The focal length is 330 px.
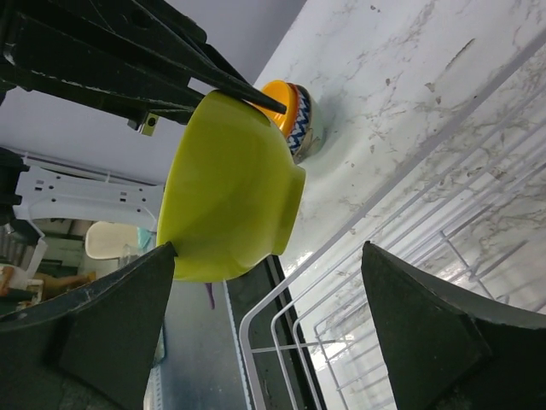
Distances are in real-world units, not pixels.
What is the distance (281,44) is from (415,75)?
32.9 cm

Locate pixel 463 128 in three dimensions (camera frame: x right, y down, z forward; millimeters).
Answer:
(189, -76, 326)

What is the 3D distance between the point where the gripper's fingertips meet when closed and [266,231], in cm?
1.6

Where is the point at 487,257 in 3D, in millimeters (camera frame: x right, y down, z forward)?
(188, 45, 288)

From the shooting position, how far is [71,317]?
7.4 centimetres

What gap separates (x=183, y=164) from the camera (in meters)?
0.143

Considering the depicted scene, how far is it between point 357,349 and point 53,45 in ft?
1.250

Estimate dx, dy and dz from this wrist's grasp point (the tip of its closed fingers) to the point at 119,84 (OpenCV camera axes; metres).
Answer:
(-0.072, -0.079, 0.012)

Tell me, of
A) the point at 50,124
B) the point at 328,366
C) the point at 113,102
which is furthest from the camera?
the point at 50,124

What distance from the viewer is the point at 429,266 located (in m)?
0.328

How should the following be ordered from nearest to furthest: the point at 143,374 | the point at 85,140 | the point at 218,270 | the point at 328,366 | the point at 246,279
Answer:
the point at 143,374 → the point at 218,270 → the point at 328,366 → the point at 246,279 → the point at 85,140

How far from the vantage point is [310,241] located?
47.2 cm

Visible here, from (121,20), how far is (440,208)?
1.014 feet

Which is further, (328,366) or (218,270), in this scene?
(328,366)

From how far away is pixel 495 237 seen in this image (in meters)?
0.286

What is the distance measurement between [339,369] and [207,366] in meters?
0.330

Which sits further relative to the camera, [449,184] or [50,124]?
[50,124]

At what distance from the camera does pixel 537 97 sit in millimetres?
280

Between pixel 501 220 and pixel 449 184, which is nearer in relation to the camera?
pixel 501 220

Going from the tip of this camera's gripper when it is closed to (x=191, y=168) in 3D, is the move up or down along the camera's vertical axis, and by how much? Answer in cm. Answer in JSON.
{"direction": "up", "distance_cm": 3.7}

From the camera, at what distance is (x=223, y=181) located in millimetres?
147

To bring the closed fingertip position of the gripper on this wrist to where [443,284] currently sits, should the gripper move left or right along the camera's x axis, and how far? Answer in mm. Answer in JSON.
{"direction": "right", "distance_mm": 51}

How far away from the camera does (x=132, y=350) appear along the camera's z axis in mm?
104

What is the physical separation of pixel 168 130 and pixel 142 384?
759mm

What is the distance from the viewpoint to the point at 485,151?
30.6cm

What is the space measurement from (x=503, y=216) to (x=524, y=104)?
3.87 inches

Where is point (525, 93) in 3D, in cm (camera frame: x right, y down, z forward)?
(22.1, -9.8, 28.8)
